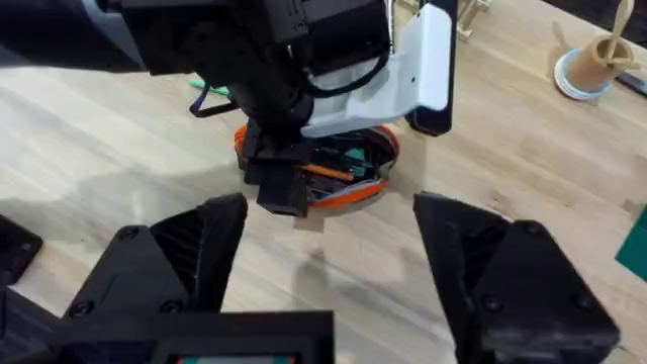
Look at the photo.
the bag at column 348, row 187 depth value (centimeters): 48
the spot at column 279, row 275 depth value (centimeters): 50
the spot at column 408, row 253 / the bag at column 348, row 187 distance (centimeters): 13
